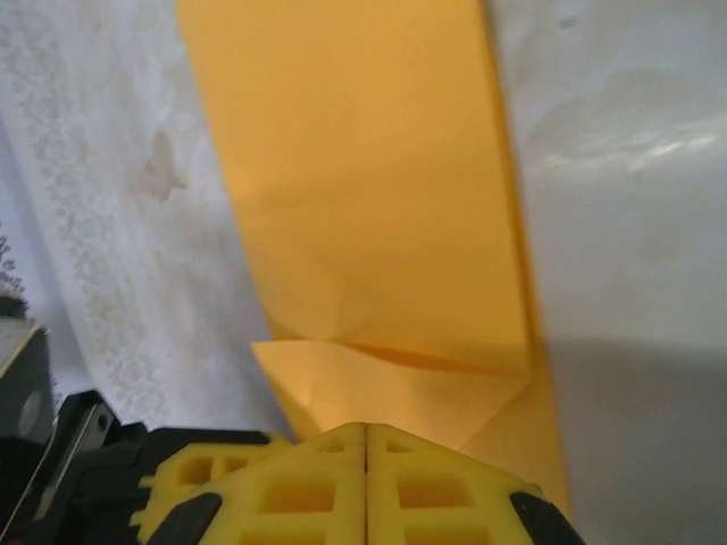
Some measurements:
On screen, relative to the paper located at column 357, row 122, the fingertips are lower.
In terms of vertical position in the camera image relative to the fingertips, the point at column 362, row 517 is further down.
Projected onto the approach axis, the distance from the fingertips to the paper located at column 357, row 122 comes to 35 millimeters.
